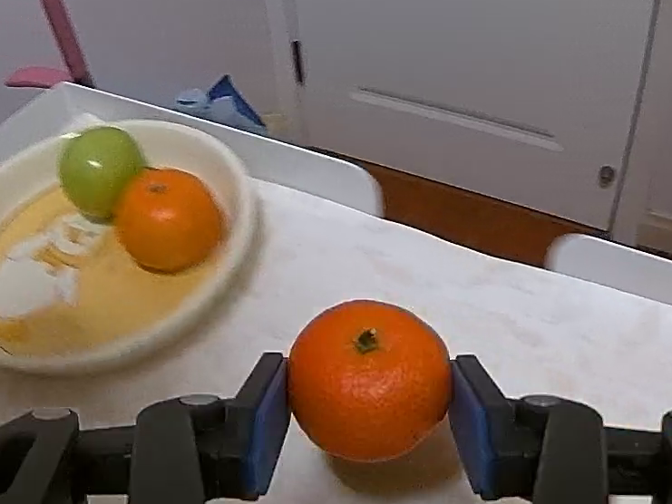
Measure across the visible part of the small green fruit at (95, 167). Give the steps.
True size ≈ 5.4 cm
Opposite edges: (71, 203), (122, 128)
Apparent size = √((122 - 71)² + (203 - 128)²) = 91 px
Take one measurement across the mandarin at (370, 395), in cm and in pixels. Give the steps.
True size ≈ 3.3 cm
Opposite edges: (370, 300), (370, 463)
Apparent size = 463 - 300 = 163 px
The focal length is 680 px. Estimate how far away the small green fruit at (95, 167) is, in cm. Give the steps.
Distance = focal length × true size / apparent size = 680 × 5.4 / 91 = 40.4 cm
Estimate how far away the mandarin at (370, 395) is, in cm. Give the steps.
Distance = focal length × true size / apparent size = 680 × 3.3 / 163 = 13.8 cm
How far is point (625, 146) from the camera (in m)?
1.256
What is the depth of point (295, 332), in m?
0.338
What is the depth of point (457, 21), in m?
1.270
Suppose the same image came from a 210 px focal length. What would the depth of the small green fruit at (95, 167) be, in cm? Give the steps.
Distance = focal length × true size / apparent size = 210 × 5.4 / 91 = 12.5 cm
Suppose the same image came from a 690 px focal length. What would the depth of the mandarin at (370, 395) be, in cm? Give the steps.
Distance = focal length × true size / apparent size = 690 × 3.3 / 163 = 14.0 cm
